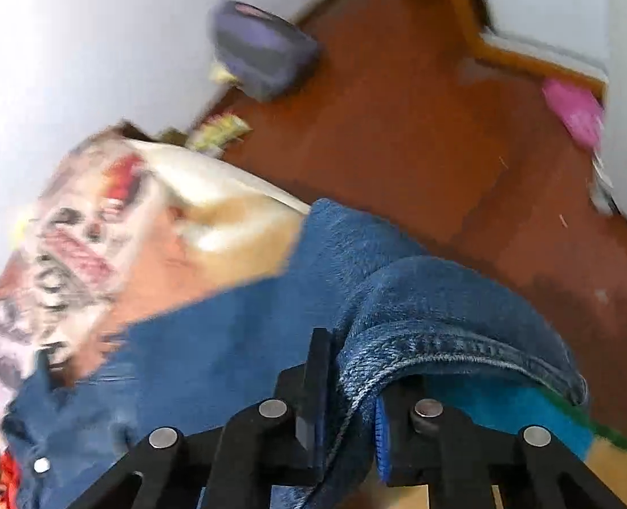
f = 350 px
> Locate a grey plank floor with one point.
no grey plank floor in view
> Where in the image can you see a brown floor?
(410, 117)
> What's the depth to the spot at pixel (387, 387), in centimeters? No need to be exact. Say it as you would aloud.
eight centimetres
> Now find how far the spot at pixel (78, 299) is from the denim jacket at (410, 328). Answer in centimeters. No need to be exact. Say it as you would aloud.
forty-seven centimetres
